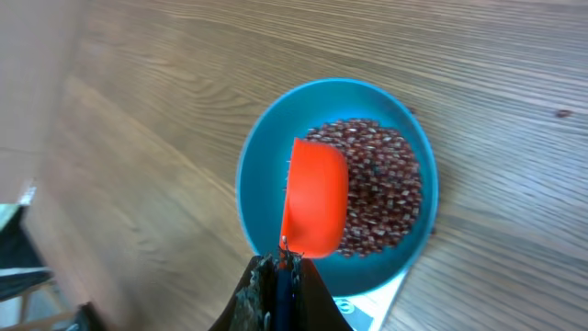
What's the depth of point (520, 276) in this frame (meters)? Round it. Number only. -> 0.24
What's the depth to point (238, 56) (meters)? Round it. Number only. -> 0.43
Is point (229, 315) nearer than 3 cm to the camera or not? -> No
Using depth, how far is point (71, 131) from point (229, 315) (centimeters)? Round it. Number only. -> 82
